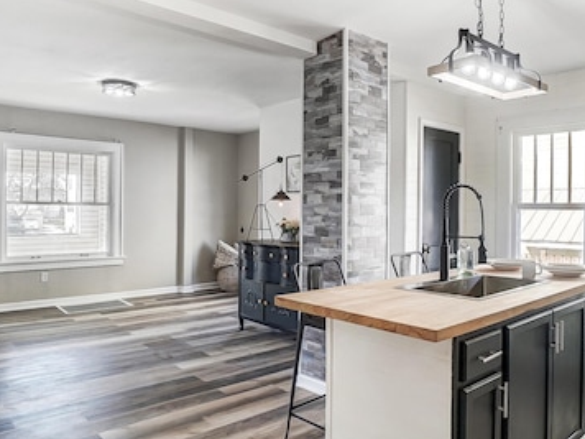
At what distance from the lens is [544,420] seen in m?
2.19

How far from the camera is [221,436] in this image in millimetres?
2907

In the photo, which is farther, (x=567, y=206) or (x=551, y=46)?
(x=567, y=206)

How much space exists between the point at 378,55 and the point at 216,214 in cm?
492

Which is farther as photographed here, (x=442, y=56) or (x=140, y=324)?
(x=140, y=324)

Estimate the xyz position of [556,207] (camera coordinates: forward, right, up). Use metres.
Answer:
(4.46, 2.46, 0.11)

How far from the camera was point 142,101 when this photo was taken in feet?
19.6

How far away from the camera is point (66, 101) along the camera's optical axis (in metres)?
6.07

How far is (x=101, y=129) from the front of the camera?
278 inches

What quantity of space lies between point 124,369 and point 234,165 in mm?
4621

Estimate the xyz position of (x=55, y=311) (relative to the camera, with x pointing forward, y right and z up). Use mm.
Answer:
(6397, -2902, -1136)

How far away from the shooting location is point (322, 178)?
359 cm

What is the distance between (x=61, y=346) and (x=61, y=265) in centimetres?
223

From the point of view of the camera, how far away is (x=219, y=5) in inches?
124

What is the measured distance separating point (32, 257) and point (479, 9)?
5.99 meters

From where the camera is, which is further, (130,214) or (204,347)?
(130,214)

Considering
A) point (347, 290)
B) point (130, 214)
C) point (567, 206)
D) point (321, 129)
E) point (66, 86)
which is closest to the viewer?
point (347, 290)

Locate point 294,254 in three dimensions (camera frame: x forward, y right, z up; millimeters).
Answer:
(4824, 36, -334)

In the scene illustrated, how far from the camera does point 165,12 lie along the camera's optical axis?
119 inches

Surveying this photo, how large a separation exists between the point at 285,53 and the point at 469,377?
274cm

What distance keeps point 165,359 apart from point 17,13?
2813 mm

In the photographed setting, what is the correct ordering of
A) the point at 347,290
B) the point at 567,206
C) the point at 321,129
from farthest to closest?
the point at 567,206
the point at 321,129
the point at 347,290

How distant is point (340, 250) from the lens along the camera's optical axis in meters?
3.45
